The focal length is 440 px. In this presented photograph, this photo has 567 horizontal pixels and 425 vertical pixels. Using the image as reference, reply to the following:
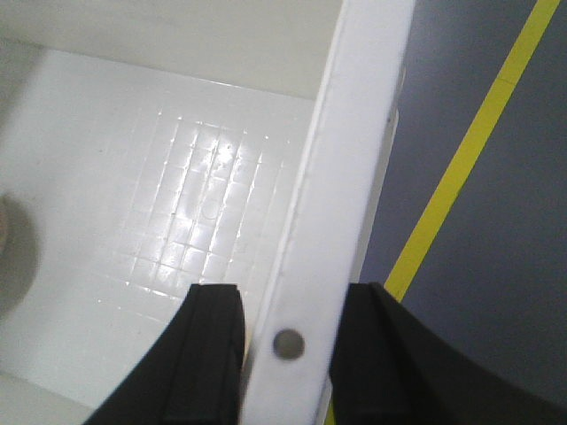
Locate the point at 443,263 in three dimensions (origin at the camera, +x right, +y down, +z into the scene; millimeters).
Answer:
(413, 169, 1135)

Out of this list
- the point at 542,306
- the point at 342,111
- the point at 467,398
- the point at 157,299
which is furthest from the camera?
the point at 542,306

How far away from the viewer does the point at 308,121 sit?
320 millimetres

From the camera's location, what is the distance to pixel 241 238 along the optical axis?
1.048ft

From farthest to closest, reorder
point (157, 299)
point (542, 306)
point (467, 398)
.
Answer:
point (542, 306) → point (157, 299) → point (467, 398)

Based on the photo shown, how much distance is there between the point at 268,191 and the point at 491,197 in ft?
3.21

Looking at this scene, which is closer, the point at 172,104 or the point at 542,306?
the point at 172,104

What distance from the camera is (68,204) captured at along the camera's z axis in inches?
13.89

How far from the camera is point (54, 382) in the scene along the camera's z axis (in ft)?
1.08

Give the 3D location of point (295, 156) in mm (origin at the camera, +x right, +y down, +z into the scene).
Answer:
(9, -30, 318)

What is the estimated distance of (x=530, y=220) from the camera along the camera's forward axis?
99.6cm

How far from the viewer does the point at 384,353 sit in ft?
0.29

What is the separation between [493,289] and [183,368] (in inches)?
41.93

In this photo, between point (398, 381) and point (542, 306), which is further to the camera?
point (542, 306)

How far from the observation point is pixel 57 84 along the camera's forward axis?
369 mm

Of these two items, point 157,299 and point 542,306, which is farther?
point 542,306

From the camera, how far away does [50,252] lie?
349mm

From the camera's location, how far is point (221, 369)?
0.265 ft

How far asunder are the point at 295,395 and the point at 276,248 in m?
0.23

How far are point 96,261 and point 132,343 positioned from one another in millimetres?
69

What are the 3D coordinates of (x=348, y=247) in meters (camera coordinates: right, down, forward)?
(0.013, 0.010, 0.089)

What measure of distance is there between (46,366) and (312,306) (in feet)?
1.06
